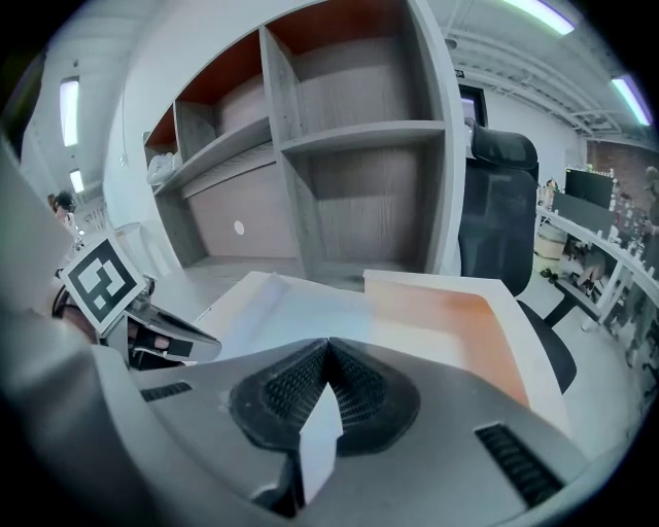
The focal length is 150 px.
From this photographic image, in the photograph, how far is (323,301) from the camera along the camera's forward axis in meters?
0.280

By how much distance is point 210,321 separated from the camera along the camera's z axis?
245 millimetres

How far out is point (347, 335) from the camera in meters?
0.216

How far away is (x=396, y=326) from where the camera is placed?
0.214m

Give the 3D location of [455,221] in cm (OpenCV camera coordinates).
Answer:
(29.4, -9.1, 29.1)

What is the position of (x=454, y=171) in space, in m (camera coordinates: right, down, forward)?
(0.173, -0.122, 0.158)

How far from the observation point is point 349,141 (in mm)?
219

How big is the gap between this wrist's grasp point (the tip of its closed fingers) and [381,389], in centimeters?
6.1

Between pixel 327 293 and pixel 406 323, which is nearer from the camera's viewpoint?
pixel 406 323

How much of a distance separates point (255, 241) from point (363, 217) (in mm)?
360

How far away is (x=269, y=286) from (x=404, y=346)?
279 millimetres

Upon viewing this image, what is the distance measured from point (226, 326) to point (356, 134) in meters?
0.373

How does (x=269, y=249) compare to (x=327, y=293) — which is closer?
(x=327, y=293)

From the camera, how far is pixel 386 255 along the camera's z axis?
0.388 metres

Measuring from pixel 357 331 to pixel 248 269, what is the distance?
381 mm

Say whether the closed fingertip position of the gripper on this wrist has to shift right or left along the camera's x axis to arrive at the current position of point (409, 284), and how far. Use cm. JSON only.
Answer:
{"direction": "right", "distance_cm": 13.0}

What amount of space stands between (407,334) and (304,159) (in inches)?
14.74

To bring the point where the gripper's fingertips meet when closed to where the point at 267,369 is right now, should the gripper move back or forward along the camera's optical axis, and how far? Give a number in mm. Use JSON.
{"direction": "back", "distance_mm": 46}

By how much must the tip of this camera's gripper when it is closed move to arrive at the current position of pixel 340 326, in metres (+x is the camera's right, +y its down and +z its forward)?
(0.027, 0.049, 0.123)

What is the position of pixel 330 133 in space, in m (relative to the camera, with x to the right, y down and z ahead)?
(0.004, -0.181, 0.182)

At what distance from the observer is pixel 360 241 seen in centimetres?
39.1

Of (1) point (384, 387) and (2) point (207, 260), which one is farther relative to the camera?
(2) point (207, 260)

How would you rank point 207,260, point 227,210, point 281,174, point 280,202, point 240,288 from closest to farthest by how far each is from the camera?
point 281,174, point 240,288, point 280,202, point 227,210, point 207,260

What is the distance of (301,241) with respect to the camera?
29.9 cm

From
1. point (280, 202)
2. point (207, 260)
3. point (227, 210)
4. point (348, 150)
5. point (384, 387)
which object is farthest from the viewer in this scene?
point (207, 260)

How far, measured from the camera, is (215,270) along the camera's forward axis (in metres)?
0.479

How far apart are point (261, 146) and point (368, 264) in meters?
0.406
